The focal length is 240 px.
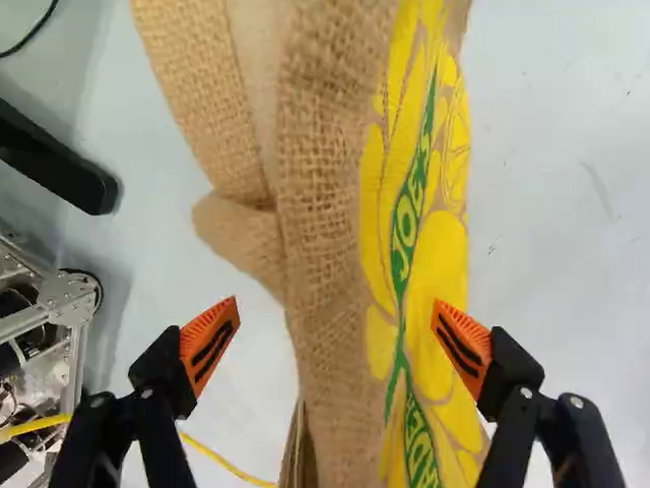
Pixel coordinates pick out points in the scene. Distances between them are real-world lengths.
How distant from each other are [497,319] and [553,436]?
0.260 m

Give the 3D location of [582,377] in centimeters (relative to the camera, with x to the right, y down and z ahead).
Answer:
(34.8, 17.4, 33.1)

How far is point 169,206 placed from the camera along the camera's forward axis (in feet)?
1.198

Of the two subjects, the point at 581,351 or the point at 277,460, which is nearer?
the point at 581,351

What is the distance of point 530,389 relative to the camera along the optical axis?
0.358 feet

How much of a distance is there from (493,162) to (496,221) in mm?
69

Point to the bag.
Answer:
(331, 234)

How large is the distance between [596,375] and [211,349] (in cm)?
48.8

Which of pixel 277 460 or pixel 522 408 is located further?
pixel 277 460

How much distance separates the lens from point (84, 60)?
323 mm

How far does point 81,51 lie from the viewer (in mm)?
320

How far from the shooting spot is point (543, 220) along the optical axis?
0.937 ft

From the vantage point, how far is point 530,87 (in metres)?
0.252

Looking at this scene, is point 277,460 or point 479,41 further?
point 277,460

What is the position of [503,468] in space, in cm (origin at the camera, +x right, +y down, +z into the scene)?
(5.7, 7.2, 7.9)

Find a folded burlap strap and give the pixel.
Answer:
(204, 111)

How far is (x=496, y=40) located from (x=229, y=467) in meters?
0.803

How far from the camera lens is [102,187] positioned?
34.6cm

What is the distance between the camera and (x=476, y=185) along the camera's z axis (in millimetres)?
288
